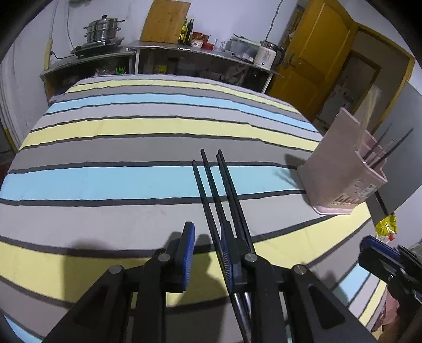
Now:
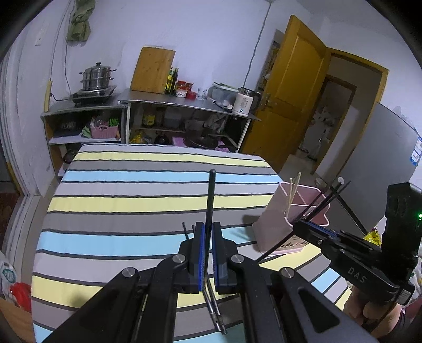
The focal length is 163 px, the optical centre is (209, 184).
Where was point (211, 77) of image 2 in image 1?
[229, 31]
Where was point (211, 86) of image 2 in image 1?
[229, 39]
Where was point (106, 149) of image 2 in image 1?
[104, 79]
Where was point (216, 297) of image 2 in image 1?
hidden
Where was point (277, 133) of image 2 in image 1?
[298, 95]
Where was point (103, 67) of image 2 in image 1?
[110, 19]
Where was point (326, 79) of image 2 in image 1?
[350, 54]
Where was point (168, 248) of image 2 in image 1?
[175, 187]
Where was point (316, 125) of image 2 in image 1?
[335, 97]
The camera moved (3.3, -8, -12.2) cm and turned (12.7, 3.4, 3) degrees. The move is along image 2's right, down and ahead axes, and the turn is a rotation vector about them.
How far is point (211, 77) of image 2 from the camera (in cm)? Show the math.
Match in image 1: (229, 31)
Lens distortion: too large to triangulate
Depth ≈ 137.4 cm
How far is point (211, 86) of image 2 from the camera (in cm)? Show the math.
Match in image 1: (229, 39)
Lens distortion: too large to triangulate
Depth ≈ 143.6 cm
